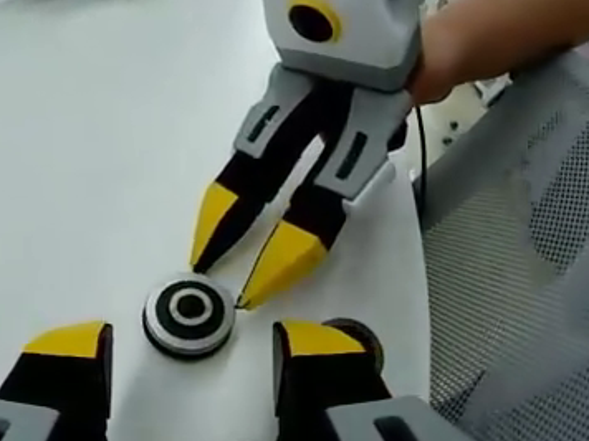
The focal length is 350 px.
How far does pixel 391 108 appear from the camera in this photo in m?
0.167

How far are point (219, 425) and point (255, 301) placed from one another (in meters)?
0.062

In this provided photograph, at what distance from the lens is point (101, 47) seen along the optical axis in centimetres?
35.4

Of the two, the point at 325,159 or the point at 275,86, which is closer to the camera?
the point at 325,159

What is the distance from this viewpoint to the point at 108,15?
44.5 centimetres

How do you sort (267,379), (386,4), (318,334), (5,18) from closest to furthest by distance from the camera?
(318,334) → (386,4) → (267,379) → (5,18)

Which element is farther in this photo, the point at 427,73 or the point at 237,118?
the point at 237,118

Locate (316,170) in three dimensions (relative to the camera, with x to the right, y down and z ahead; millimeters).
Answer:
(11, -24, 171)

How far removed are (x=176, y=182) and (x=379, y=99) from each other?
14.4 centimetres

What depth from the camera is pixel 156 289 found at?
6.03 inches

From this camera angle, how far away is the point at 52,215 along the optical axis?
0.179m

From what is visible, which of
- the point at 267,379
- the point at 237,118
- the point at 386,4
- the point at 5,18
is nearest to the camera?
the point at 386,4

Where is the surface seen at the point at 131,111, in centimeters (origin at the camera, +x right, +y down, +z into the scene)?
(-14.1, -9.4, 27.2)

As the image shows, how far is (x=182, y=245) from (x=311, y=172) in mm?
86

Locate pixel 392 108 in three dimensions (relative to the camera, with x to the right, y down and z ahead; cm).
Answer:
(5.2, -5.4, 16.7)

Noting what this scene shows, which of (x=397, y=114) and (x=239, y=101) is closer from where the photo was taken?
(x=397, y=114)

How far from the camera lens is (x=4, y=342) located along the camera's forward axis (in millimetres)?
121

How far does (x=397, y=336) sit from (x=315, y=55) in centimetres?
16.3

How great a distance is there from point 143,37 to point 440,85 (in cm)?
38.8

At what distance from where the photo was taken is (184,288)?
159mm

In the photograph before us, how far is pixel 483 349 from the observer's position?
195mm

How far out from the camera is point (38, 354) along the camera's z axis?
73 millimetres

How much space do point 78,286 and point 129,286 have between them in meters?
0.028
